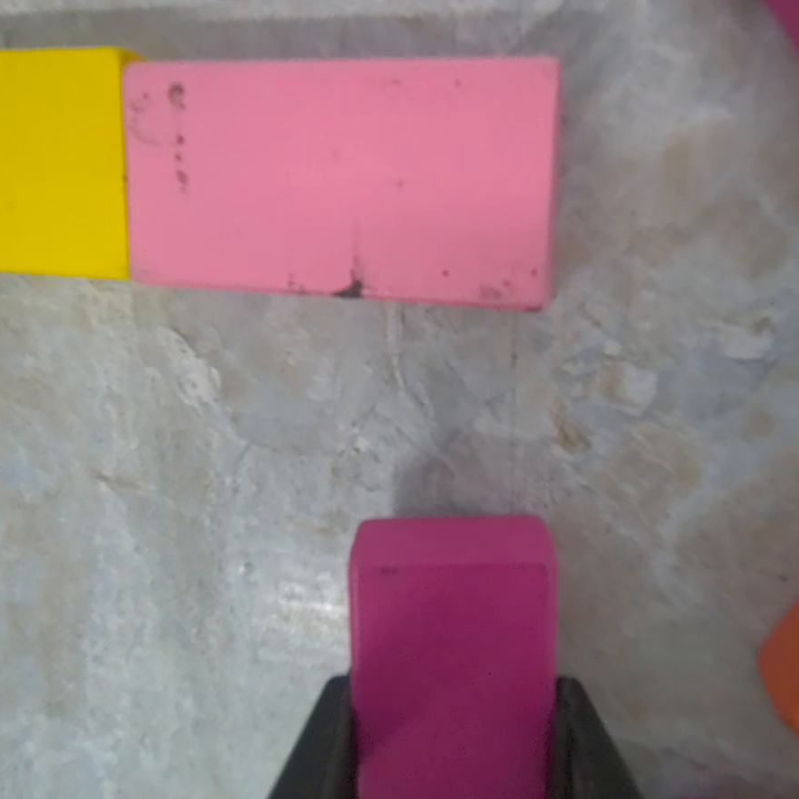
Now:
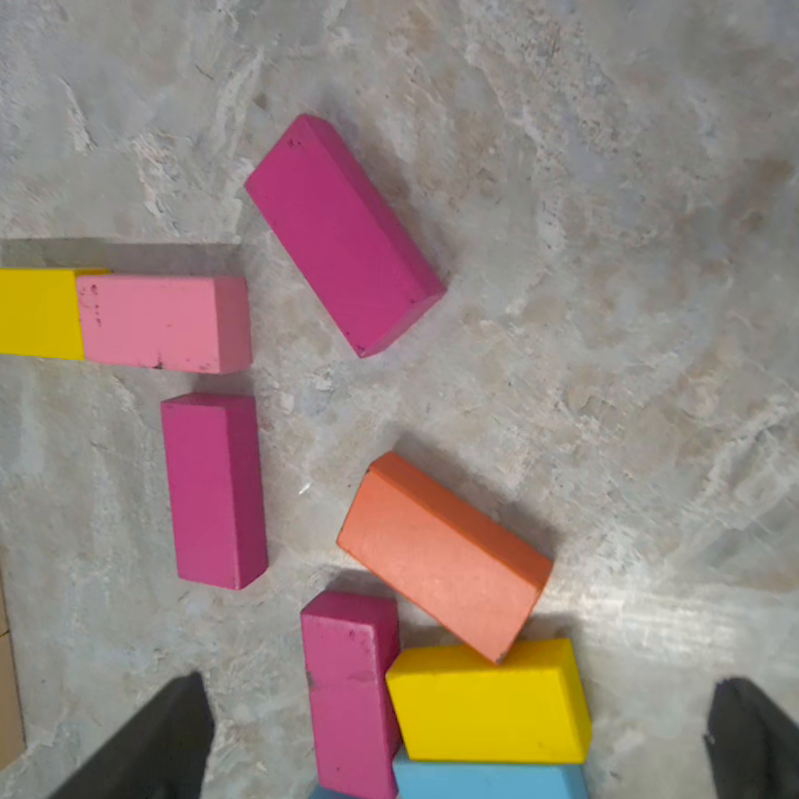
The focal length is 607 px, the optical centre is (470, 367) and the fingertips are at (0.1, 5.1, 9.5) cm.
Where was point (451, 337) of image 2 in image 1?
out of view
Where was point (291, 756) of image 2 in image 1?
out of view
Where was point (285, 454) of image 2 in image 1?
[613, 506]
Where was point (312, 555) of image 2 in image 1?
[658, 727]
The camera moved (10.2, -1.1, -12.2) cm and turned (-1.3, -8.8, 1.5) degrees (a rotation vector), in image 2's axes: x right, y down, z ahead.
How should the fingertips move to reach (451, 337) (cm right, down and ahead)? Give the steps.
Match in image 1: out of view, so can't triangulate
Depth by eye ≈ 18.4 cm
Right of the camera = (x − centre x) × depth ÷ focal length = (451 − 470) × 18.4 ÷ 607 = -0.6 cm
Down from the camera = (y − centre y) × depth ÷ focal length = (337 − 367) × 18.4 ÷ 607 = -0.9 cm
Offset = (right, down, depth) − fingertips = (-0.6, -0.9, 18.4) − (0.1, 5.1, 9.5) = (-0.7, -6.0, 8.9) cm
Would closing now pinch that exact spot? no
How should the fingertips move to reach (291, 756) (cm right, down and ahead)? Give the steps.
Match in image 1: out of view, so can't triangulate
Depth by eye ≈ 23.2 cm
Right of the camera ≈ -6.8 cm
Down from the camera ≈ 13.9 cm
Offset = (right, down, depth) − fingertips = (-6.8, 13.9, 23.2) − (0.1, 5.1, 9.5) = (-6.9, 8.8, 13.7) cm
Would closing now pinch that exact spot? no
